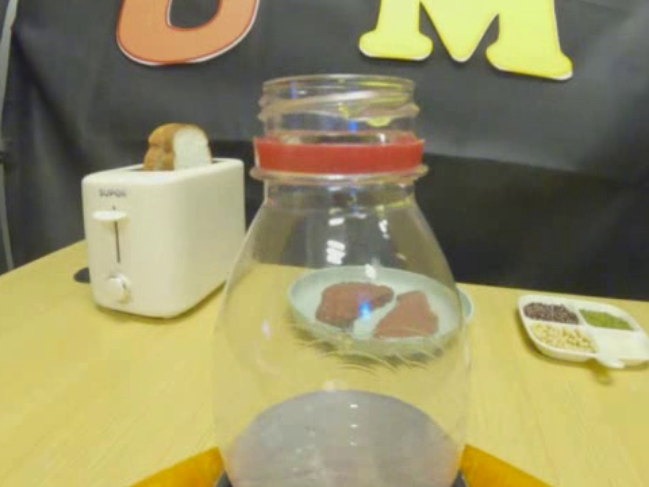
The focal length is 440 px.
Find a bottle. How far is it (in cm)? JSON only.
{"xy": [341, 341], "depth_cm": 8.4}
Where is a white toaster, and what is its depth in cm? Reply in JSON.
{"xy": [166, 217], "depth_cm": 39.2}
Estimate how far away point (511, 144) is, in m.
0.605
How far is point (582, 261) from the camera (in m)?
0.647
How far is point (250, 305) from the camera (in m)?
0.090
